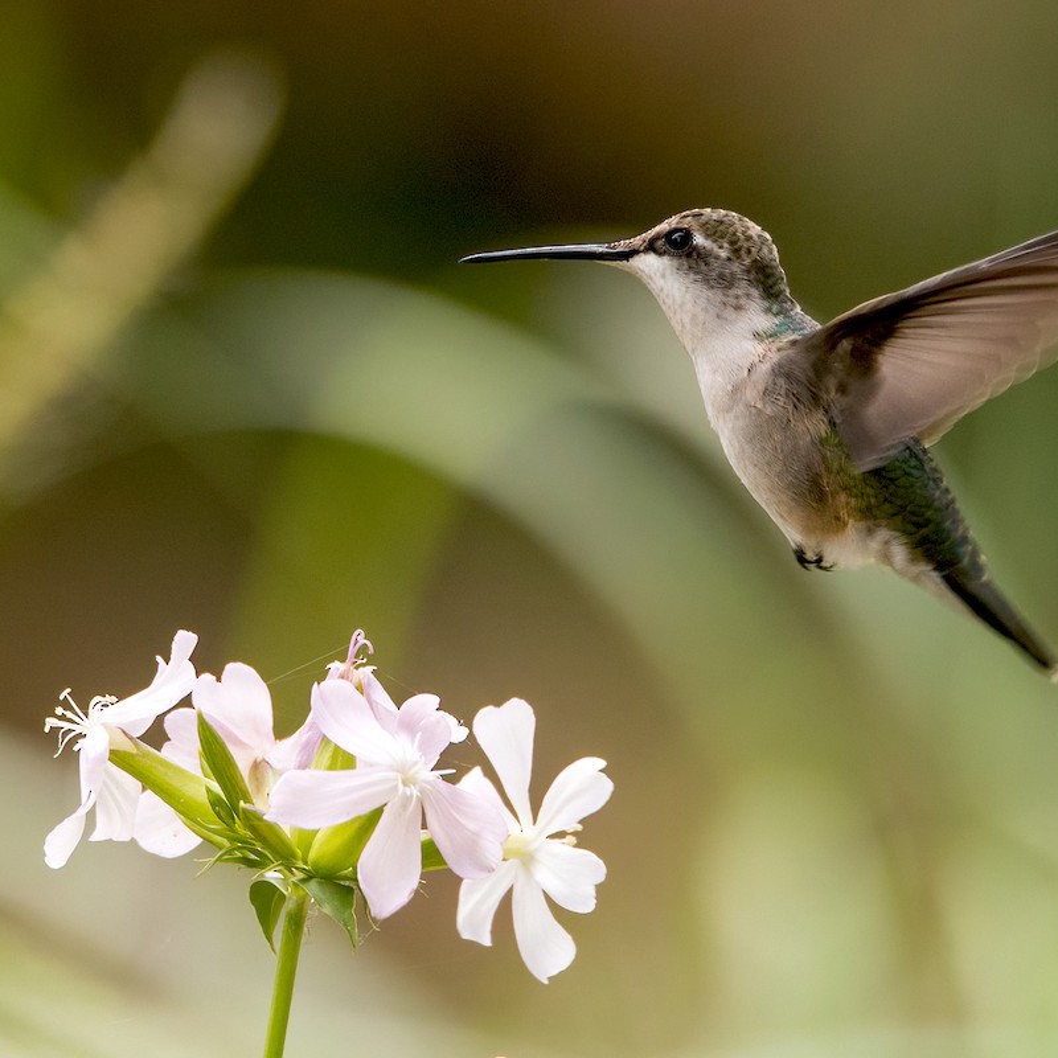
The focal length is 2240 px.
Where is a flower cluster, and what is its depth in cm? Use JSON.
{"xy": [335, 798], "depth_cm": 21.2}
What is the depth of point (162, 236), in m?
0.34
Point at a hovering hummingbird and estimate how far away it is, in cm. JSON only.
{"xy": [889, 374], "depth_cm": 28.0}
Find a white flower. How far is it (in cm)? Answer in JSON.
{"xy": [532, 844], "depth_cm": 23.6}
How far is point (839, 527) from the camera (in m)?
0.30
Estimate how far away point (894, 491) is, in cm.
30.5
